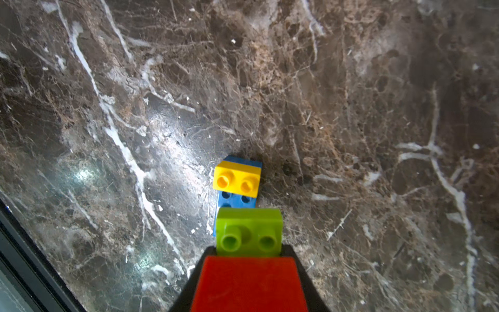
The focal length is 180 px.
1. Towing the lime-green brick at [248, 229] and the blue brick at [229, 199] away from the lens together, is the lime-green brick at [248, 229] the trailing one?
yes
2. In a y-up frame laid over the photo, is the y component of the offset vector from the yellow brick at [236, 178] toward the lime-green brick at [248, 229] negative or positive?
negative
